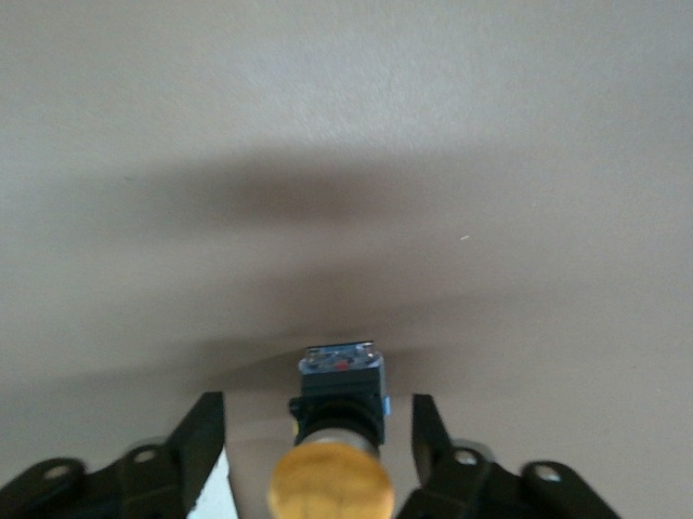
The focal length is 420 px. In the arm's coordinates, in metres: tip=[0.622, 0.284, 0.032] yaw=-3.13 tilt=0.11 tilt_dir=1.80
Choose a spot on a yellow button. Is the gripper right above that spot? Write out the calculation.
Yellow button: pixel (321, 480)
Spot straight below the gripper: (321, 413)
Error right in the picture ≈ 0.001 m
Error up in the picture ≈ 0.005 m (measured in the arm's xy plane; from this camera angle, the point appears below the landing spot)
Picture right, in the arm's axes = (cos(yaw), sin(yaw)) = (cos(-3.13), sin(-3.13)) = (-1.000, -0.012)
Picture up, in the arm's axes = (-sin(yaw), cos(yaw)) = (0.012, -1.000)
Move = error right · picture right + error up · picture up = 0.001 · (-1.000, -0.012) + 0.005 · (0.012, -1.000) = (-0.001, -0.005) m
Target = tip + move = (0.622, 0.284) + (-0.001, -0.005) = (0.621, 0.279) m
Distance to move = √((-0.001)² + (-0.005)²) = 0.005 m
Lined up (within 0.02 m)? 0.005 < 0.02, so yes
